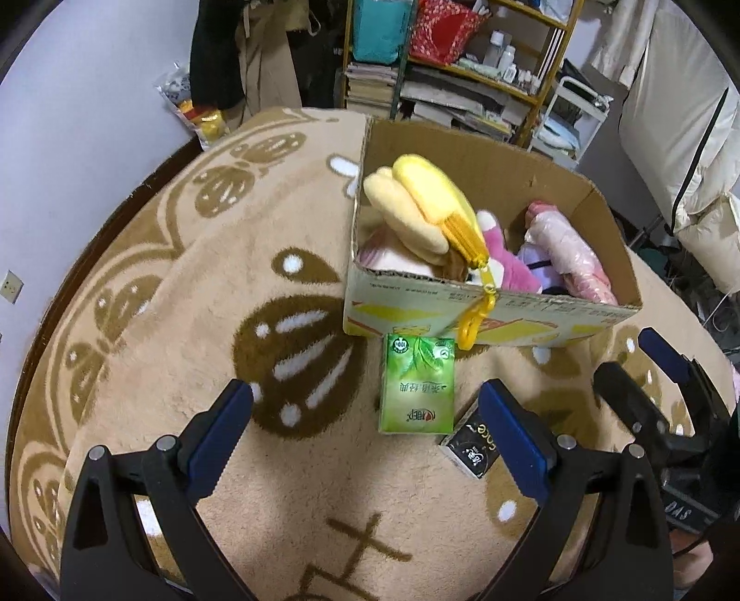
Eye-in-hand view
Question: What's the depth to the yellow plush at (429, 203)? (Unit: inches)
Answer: about 5.0 inches

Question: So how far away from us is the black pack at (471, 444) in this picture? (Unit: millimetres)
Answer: about 181 millimetres

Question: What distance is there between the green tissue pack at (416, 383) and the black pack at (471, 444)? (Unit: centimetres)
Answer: about 6.4 centimetres

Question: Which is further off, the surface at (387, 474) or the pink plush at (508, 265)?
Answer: the pink plush at (508, 265)

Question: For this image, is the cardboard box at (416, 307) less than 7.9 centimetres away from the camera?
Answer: no

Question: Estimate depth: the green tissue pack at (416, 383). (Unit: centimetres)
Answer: about 19.3 centimetres

